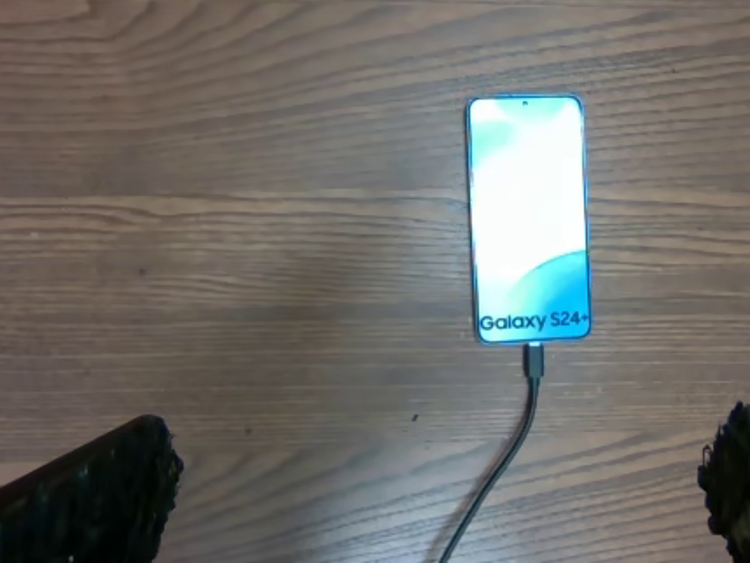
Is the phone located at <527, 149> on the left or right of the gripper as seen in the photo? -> Right, I think.
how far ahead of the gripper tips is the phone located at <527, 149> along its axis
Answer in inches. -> Roughly 11.2 inches ahead of the tips.
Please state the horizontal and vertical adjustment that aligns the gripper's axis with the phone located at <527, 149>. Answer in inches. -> Move 1.9 inches to the right and 1.2 inches down.
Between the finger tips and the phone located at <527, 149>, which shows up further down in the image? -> In the image, the finger tips appear further down.
